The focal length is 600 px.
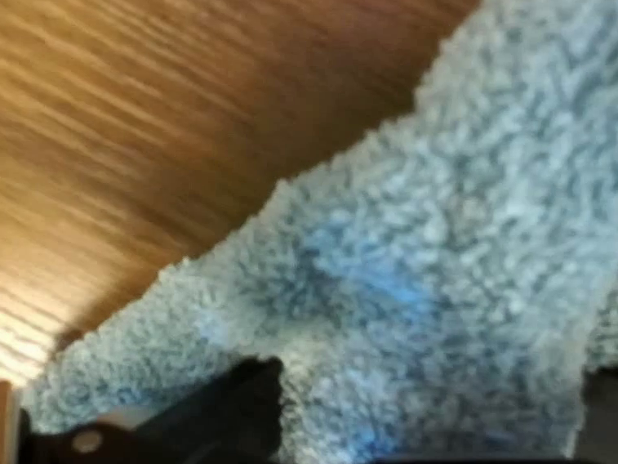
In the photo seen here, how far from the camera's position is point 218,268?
0.117 meters

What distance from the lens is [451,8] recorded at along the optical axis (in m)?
0.103

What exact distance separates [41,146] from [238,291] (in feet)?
0.157

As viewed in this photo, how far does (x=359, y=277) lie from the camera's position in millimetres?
111

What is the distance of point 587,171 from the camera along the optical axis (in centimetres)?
9.9

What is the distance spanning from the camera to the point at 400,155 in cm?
10.4

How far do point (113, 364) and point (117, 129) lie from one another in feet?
0.151

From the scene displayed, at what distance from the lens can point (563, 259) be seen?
0.103 meters

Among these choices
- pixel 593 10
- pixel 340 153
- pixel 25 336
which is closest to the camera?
pixel 593 10

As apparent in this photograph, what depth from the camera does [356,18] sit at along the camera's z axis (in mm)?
104

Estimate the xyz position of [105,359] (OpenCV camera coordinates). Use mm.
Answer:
(-40, 25, 118)

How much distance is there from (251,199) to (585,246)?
62mm

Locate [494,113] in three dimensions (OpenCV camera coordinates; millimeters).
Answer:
(30, -19, 97)

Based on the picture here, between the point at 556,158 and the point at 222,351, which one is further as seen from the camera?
the point at 222,351

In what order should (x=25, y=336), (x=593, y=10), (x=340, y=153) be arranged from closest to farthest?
(x=593, y=10) → (x=340, y=153) → (x=25, y=336)

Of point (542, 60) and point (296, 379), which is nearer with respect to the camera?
point (542, 60)

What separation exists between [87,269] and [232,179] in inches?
1.54

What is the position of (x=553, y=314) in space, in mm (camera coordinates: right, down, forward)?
(44, 15, 107)

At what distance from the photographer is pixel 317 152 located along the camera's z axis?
115mm

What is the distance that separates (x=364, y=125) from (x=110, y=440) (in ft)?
0.228

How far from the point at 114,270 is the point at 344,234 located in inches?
2.08

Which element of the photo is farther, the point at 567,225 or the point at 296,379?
the point at 296,379

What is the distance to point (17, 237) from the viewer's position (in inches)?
4.98
